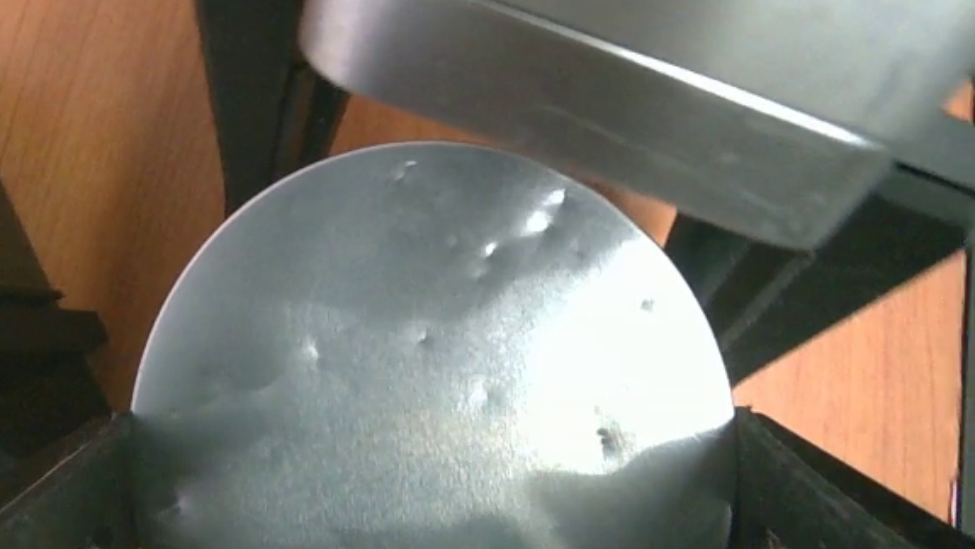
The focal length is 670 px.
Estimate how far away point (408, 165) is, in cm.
9.6
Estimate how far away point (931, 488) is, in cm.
17.9
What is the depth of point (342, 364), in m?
0.091
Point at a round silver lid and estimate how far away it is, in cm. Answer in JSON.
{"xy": [433, 393], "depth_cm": 9.0}
